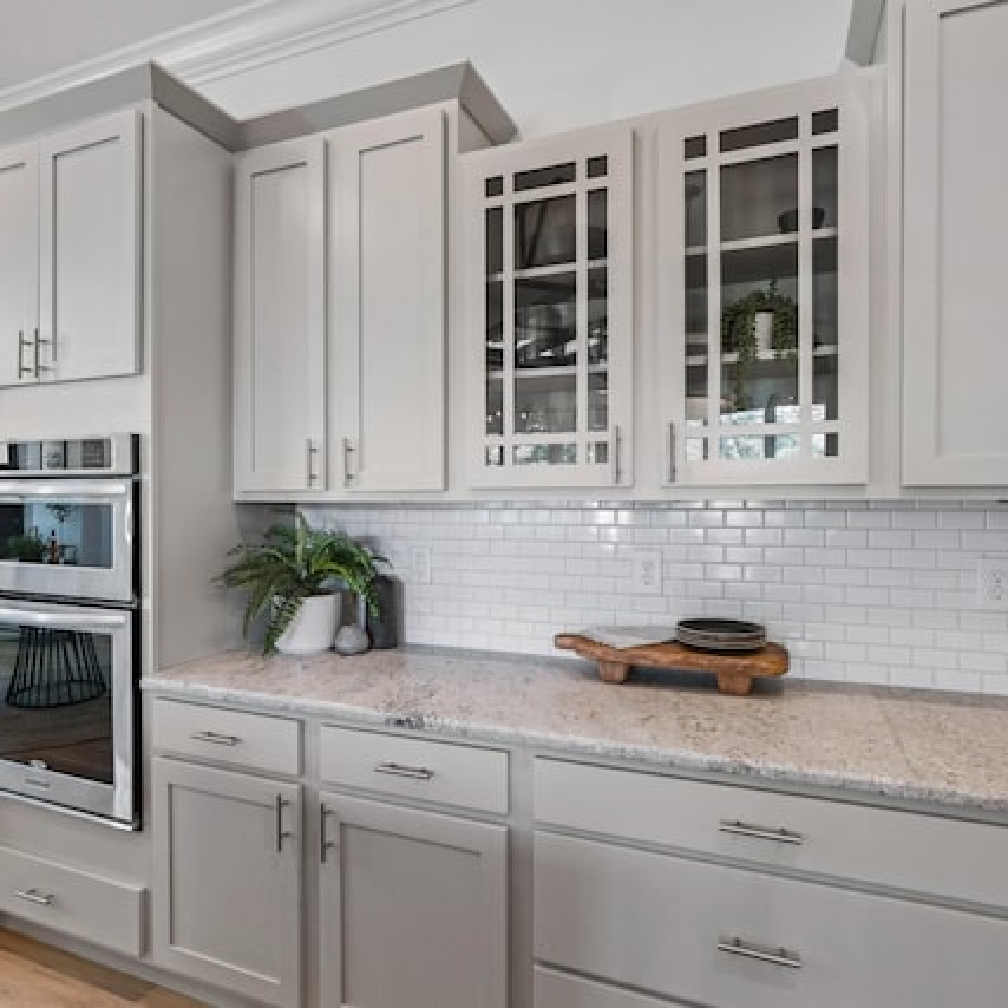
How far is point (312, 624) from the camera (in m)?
2.188
